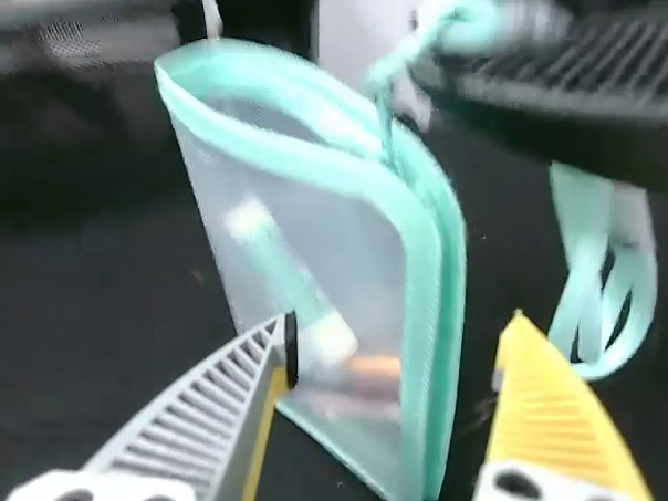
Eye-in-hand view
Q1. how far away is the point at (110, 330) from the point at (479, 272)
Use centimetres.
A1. 27.2 centimetres

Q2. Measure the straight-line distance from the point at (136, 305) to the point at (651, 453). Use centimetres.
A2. 33.7 centimetres

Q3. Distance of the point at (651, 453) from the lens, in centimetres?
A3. 29.6 centimetres

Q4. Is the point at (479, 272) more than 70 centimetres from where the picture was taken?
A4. Nope

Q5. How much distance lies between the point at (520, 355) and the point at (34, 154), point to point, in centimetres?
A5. 52.6 centimetres

